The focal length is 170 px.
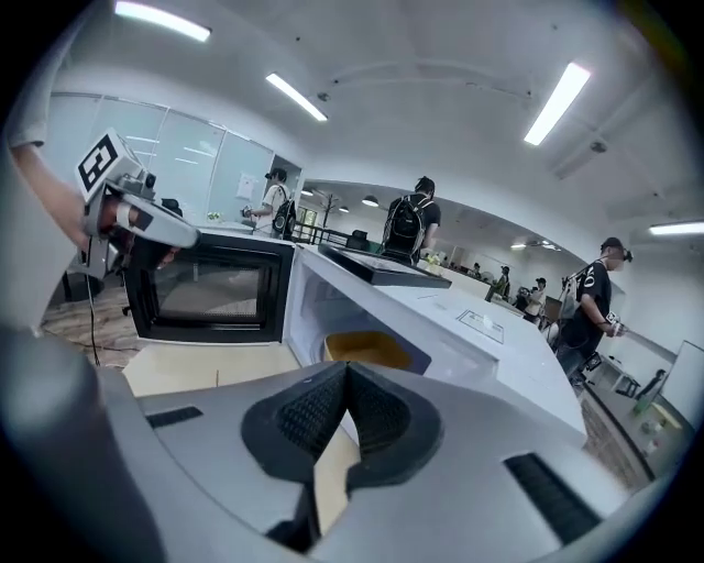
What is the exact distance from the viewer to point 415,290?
0.20 m

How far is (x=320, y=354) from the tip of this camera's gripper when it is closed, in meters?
0.26

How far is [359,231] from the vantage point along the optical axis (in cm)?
330.9

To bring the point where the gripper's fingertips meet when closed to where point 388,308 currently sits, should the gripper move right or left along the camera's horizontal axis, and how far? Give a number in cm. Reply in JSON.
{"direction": "right", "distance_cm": 4.5}

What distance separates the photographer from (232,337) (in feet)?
1.03

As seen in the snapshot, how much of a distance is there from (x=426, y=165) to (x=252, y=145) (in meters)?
3.42

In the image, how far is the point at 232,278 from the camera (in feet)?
0.95

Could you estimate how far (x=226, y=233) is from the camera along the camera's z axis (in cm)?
25.2

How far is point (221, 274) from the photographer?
0.906 feet

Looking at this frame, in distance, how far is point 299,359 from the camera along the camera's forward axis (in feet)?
1.10

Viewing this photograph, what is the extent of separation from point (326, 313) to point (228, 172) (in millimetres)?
3597

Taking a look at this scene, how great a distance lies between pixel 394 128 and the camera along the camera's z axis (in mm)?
2712

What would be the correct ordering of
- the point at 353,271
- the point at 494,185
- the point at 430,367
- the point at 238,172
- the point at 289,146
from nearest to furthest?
the point at 430,367 < the point at 353,271 < the point at 494,185 < the point at 238,172 < the point at 289,146

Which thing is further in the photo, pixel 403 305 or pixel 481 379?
pixel 403 305

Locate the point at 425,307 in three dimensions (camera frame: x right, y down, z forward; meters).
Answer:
(0.074, 0.027, 0.156)

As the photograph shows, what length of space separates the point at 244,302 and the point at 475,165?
3.79m

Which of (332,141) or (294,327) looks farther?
(332,141)

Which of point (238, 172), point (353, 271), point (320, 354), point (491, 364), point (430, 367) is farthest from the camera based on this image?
point (238, 172)

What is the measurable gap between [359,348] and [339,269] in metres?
0.23

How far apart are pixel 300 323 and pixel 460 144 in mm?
3902

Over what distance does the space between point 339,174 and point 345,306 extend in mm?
3905

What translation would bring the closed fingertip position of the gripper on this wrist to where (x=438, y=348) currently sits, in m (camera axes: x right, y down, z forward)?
(0.080, 0.004, 0.017)

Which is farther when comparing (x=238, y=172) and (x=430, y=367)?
(x=238, y=172)

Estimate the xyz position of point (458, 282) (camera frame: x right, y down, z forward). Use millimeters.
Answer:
(1818, 29, 2535)

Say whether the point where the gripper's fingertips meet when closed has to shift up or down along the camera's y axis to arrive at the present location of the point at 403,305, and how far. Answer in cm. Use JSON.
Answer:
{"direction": "up", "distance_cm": 3.0}

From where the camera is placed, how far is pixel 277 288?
1.091ft

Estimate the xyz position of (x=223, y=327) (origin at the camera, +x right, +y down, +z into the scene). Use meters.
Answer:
(-0.276, 0.102, 0.302)
